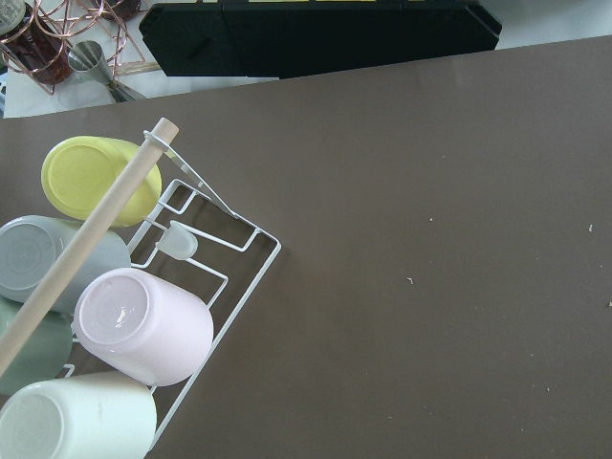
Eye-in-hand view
Of the surface at x=555, y=208 and the surface at x=192, y=44, the shallower in depth is the surface at x=555, y=208.
Going straight from the surface at x=412, y=365 to the surface at x=326, y=393 covers 8.2 cm.
The depth of the surface at x=326, y=393 is 40.2 cm.
The z-distance from the camera to the surface at x=205, y=318 is 33.6 cm.
